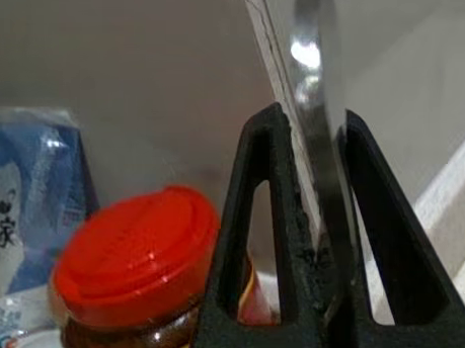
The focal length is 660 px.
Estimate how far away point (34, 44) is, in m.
0.366
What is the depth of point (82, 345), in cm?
27.0
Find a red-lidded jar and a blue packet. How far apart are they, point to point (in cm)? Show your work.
Red-lidded jar: pixel (132, 281), depth ≈ 25.1 cm
Blue packet: pixel (30, 200), depth ≈ 41.1 cm
Difference across the image ≈ 9.4 cm
Depth difference = 41.1 − 25.1 = 16.0 cm
Total distance = √(difference across the image² + depth difference²) = √(9.4² + 16.0²) = 18.6 cm
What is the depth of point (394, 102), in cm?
33.8
